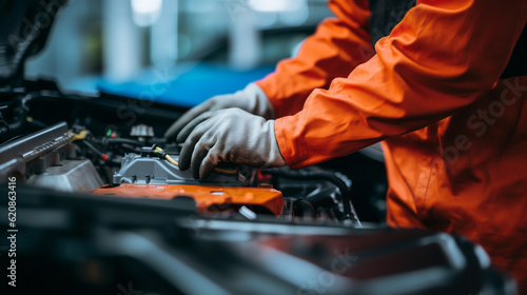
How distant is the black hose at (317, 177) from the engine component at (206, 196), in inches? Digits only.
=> 14.7
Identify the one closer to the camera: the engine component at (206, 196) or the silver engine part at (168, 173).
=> engine component
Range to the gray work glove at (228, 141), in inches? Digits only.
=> 43.4
